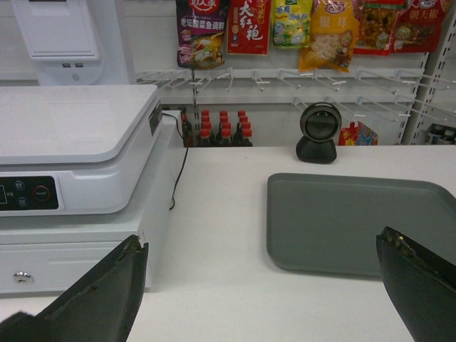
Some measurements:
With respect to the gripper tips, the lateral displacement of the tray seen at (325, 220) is 146 millimetres right.
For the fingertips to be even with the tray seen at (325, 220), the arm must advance 305 millimetres.
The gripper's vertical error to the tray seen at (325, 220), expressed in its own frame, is 241 millimetres down.
